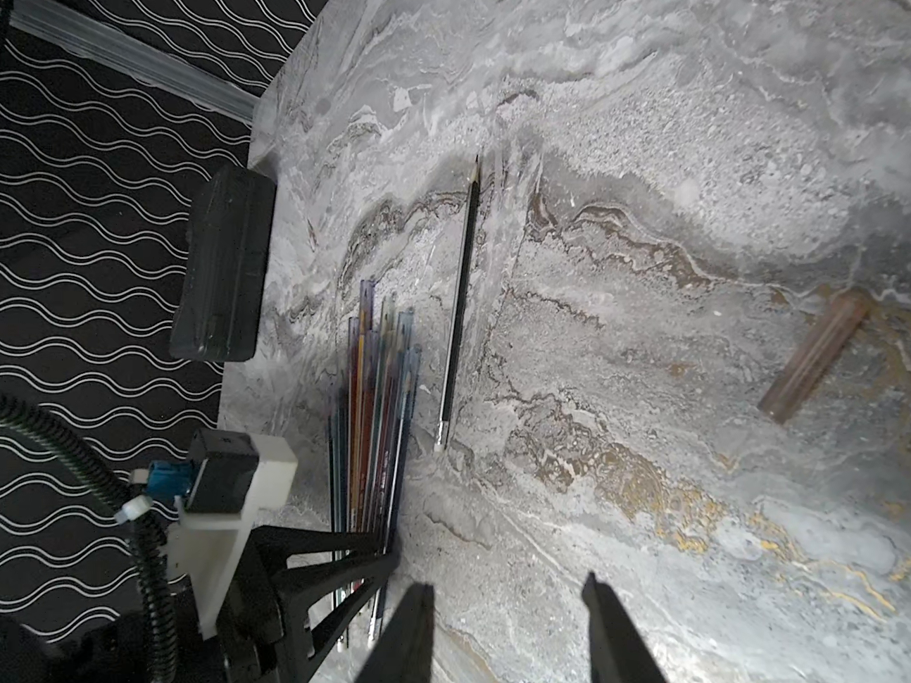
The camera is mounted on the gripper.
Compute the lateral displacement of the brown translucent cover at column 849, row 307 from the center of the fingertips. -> right 11.4 cm
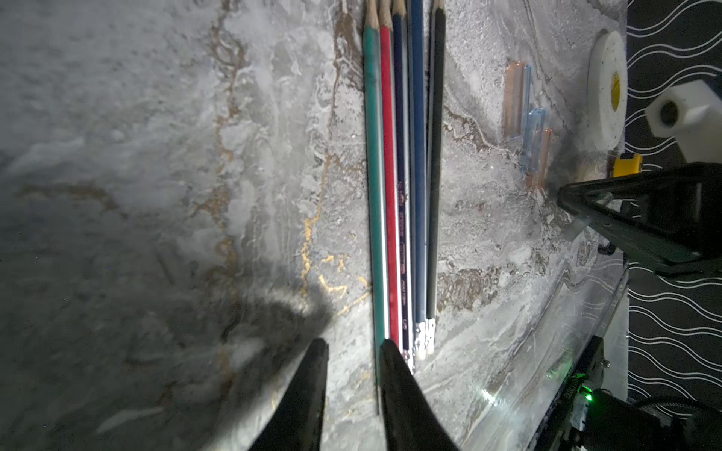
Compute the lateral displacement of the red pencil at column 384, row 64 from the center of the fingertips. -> right 1.3 cm
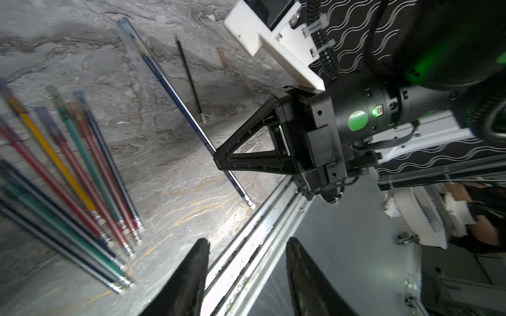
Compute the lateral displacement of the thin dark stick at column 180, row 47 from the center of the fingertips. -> left 13.7 cm
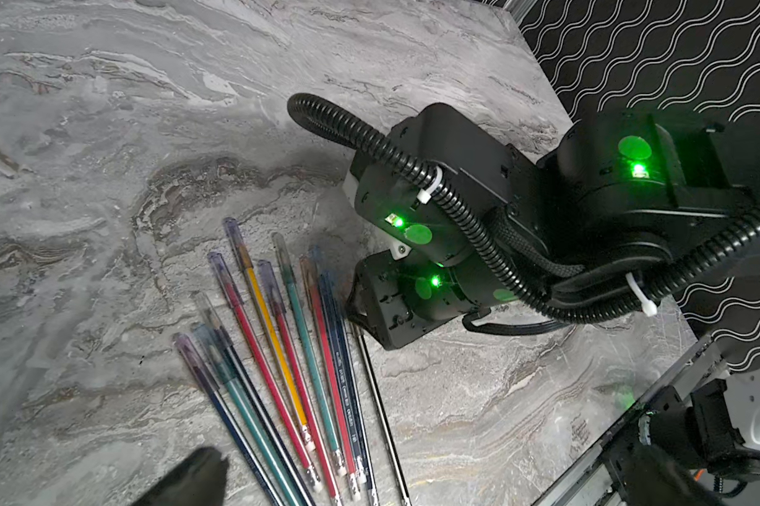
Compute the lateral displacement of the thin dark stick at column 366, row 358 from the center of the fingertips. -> left 5.6 cm
